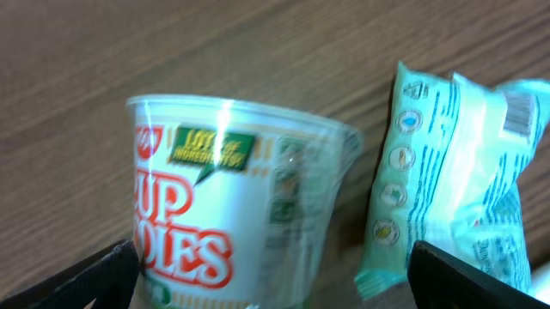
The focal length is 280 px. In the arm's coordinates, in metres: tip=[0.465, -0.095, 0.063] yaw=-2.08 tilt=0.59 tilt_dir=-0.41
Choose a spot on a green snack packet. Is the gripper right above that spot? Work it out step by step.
Green snack packet: at (465, 134)
Going straight down, the gripper lands at: (271, 255)
Gap right in the picture: about 0.086 m
Gap up in the picture: about 0.048 m
Picture right, in the arm's axes = (cos(yaw), sin(yaw)) = (cos(-2.08), sin(-2.08)) = (-0.487, -0.873)
Picture up, in the arm's axes = (-sin(yaw), cos(yaw)) = (0.873, -0.487)
Move = gap right * picture right + gap up * picture up = 0.086 * (-0.487, -0.873) + 0.048 * (0.873, -0.487) = (0.000, -0.098) m
New position = tip + move = (0.465, -0.095) + (0.000, -0.098) = (0.465, -0.193) m
Length of the move = sqrt(0.000^2 + (-0.098)^2) = 0.098 m
Lined up (within 0.02 m)? 0.098 >= 0.02, so no
